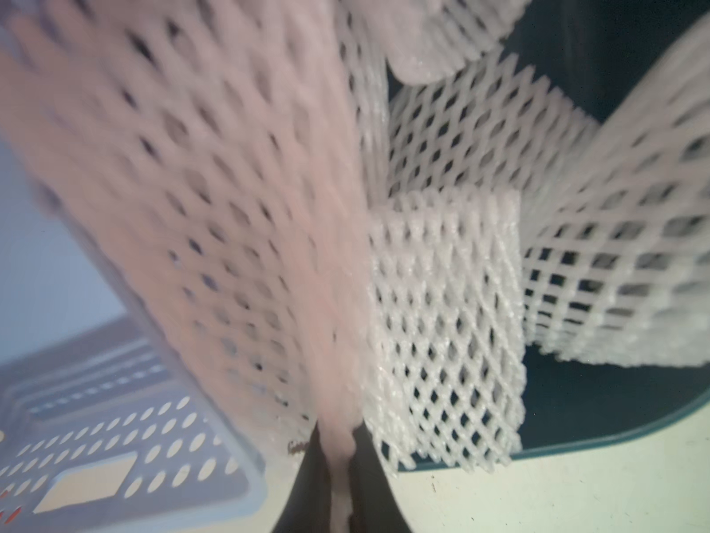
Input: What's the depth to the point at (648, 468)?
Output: ~21.1 cm
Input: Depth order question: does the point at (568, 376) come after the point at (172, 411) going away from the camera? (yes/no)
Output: no
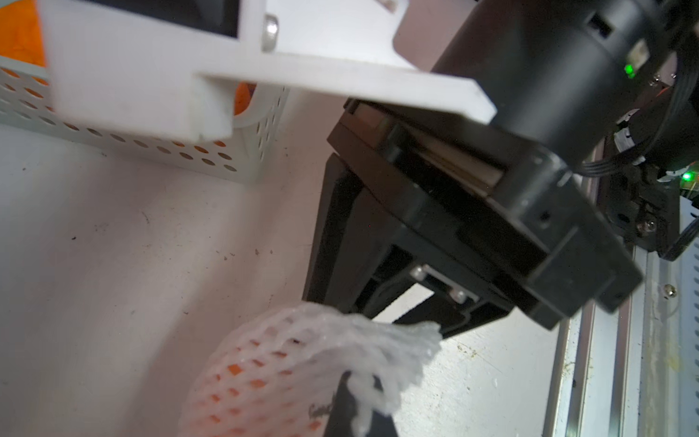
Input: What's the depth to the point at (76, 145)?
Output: ~22.5 cm
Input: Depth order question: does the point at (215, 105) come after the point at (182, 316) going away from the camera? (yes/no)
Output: no
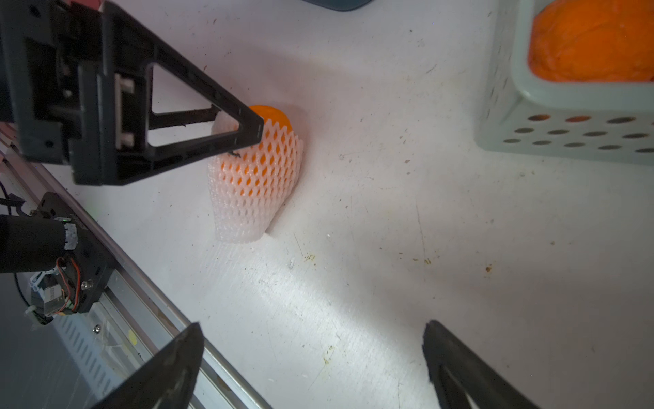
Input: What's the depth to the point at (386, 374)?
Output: ~16.7 cm
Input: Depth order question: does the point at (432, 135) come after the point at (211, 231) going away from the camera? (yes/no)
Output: no
